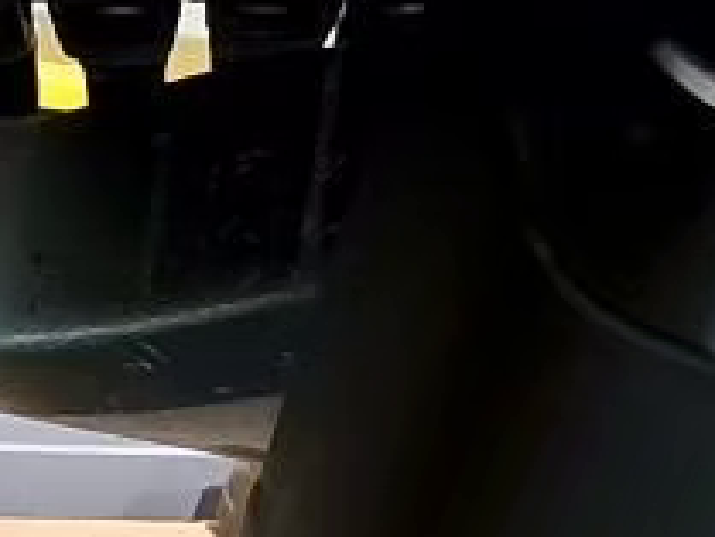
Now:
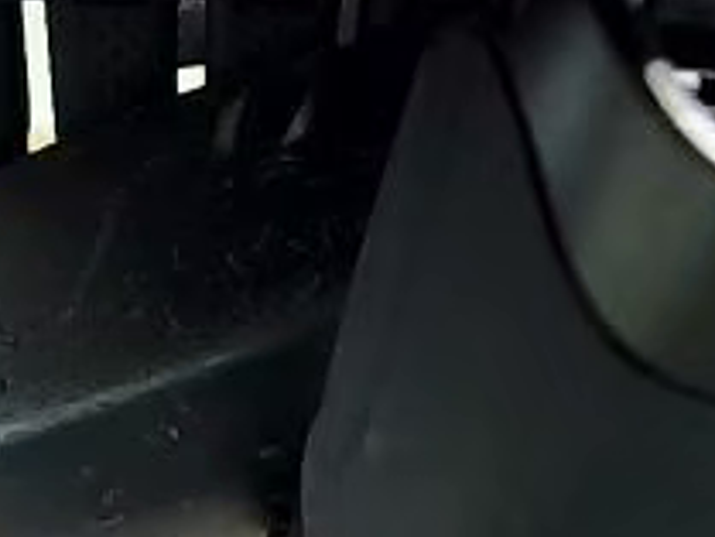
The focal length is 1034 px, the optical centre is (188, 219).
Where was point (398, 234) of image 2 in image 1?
moved
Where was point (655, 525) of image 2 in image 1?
on the gripper
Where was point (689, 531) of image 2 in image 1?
on the gripper
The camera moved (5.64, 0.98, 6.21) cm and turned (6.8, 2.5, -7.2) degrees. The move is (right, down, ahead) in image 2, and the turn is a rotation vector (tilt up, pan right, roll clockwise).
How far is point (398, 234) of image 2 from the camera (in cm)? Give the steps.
Same point in image 1: it moved, so can't triangulate
Depth by eye ≈ 7.5 cm
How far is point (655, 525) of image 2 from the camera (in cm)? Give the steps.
Same point in image 1: it moves with the camera, so can't triangulate
Depth by eye ≈ 6.7 cm
